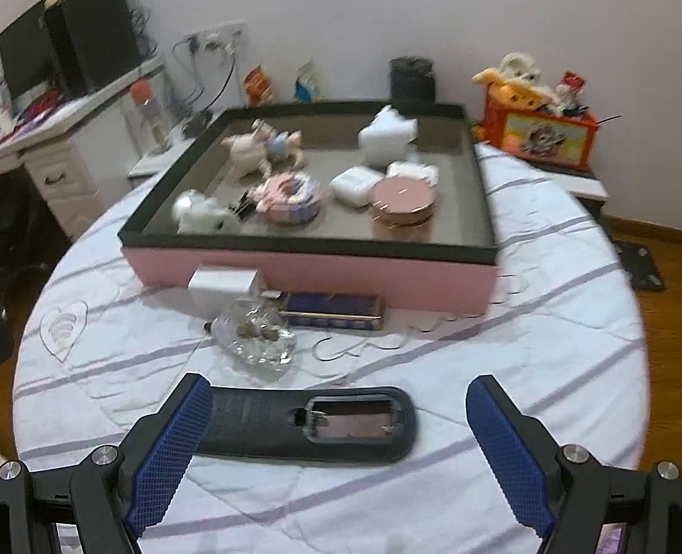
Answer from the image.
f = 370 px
**Let me know whether the round pink tin seen at (402, 201) is farther from the camera than 30 cm. (yes/no)**
No.

**In this picture, how far from the camera is the white earbud case seen at (353, 186)?**
Approximately 31.5 cm.

**Say which is more distant from the camera: the white charger seen at (222, 288) or the black remote seen at (254, 426).**
The white charger.

**Of the dark blue case seen at (332, 312) and point (513, 369), which is a longer way from the camera?**
The dark blue case seen at (332, 312).

**If I'm looking through this camera, how far away is point (529, 424)?**
Approximately 8.0 cm.

**How far is the striped quilt seen at (554, 291) from me, looking through this camera?**
Approximately 24.5 cm.

**distance camera the pink tray seen at (320, 273)**
Approximately 24.0 cm.

**What's the camera depth reading for point (451, 86)?**
Approximately 104.1 cm.

